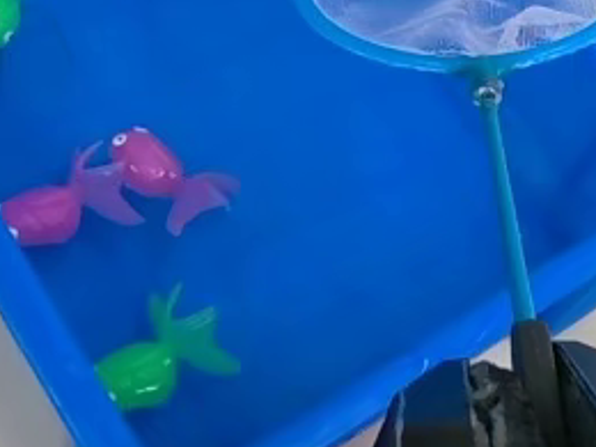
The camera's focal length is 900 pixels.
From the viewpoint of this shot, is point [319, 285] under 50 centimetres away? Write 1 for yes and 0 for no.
1

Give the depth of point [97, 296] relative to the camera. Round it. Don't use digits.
Twenty-seven centimetres

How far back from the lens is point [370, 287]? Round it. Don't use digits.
Twenty-nine centimetres

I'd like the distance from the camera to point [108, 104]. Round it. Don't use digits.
Thirty centimetres

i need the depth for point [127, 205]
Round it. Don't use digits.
Twenty-eight centimetres

